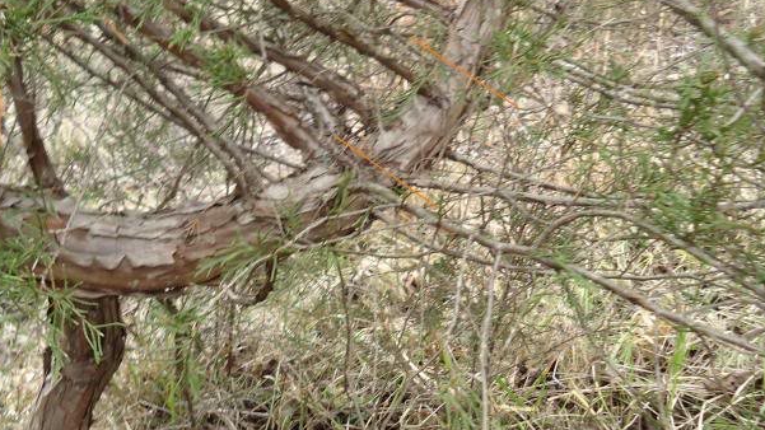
Is point x=607, y=414 farther from the camera than the thick branch at x=32, y=134? Write 1 for yes and 0 for no. Answer: 1
What's the 3D distance the thick branch at x=32, y=134 to point x=490, y=22 (metres)? Leave out the unit. Answer: 0.56
Please report the distance between the lens and point x=477, y=65. I need it in metres. Leave out the unit. Answer: 1.40
What's the z-distance of point x=153, y=228 from the camera (metres)? Leave out the unit. Answer: 1.36
Looking at this photo, what's the depth of point x=490, y=22 (metres)? Leave out the unit. Answer: 1.39
Give an estimate of the distance between point x=477, y=65 and point x=607, y=414. I need it in metres. Leave out the unit. Answer: 0.76
